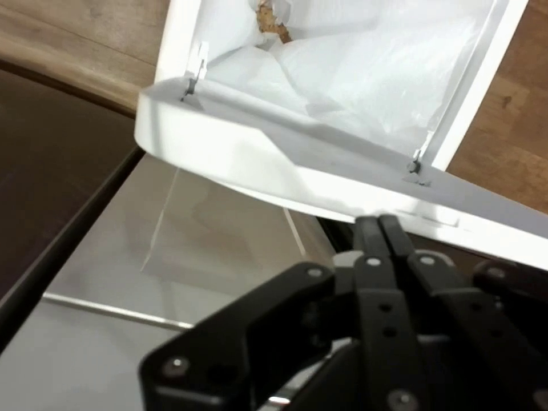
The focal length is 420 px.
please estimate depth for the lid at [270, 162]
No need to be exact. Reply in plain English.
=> 17 cm, roughly.
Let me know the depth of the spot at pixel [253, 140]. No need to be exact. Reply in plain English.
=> Roughly 17 cm.
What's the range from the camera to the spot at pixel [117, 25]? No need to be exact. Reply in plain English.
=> It's 91 cm away.
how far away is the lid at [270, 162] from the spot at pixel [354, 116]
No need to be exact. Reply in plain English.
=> roughly 38 cm
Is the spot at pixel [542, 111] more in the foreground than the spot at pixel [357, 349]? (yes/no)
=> no
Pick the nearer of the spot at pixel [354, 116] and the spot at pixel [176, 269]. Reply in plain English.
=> The spot at pixel [176, 269] is closer to the camera.
